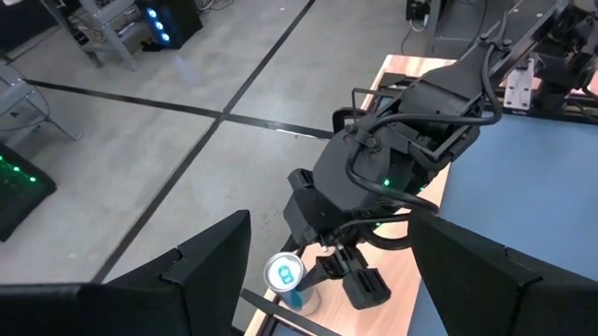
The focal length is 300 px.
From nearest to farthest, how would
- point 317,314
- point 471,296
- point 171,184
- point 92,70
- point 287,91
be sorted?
point 471,296, point 317,314, point 171,184, point 287,91, point 92,70

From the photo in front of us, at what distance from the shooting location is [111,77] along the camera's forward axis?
9.873 ft

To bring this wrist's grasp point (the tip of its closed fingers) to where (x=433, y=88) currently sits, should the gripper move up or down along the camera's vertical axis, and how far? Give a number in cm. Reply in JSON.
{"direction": "up", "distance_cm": 9.5}

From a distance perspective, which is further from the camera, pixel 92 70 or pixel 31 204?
pixel 92 70

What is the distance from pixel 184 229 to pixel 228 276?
1783mm

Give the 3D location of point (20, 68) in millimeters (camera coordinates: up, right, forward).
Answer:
(1233, -3389, 3608)

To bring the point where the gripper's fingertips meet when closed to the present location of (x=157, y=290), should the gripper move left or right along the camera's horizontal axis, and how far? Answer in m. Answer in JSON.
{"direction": "left", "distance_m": 0.036}

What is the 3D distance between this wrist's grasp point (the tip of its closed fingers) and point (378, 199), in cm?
15.9

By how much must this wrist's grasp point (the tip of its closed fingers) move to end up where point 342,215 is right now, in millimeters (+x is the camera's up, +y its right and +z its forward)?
(-24, 30, 187)

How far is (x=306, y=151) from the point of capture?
188.6 centimetres

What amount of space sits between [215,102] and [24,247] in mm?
1552

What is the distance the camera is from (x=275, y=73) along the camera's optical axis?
8.165 ft

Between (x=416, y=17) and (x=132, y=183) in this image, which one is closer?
(x=132, y=183)

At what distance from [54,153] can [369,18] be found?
2922 mm

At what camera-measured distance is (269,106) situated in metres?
2.23

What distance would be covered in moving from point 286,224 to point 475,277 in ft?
5.11

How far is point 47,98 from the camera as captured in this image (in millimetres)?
3059

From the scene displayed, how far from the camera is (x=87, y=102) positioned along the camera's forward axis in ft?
9.34

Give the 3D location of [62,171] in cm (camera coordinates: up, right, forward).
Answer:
(-0.2, -181.2, 226.4)

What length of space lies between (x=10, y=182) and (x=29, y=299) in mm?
2678

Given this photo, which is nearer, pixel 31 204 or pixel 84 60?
pixel 31 204

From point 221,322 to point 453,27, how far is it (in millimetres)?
2411

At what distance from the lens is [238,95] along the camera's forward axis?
2.40m

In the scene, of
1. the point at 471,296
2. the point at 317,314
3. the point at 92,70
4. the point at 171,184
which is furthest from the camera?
the point at 92,70

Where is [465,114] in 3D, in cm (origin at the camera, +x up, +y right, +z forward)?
(4.9, 14.2, 26.0)

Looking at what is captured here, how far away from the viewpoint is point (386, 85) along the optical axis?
0.84 metres

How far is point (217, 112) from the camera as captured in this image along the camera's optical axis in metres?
2.31
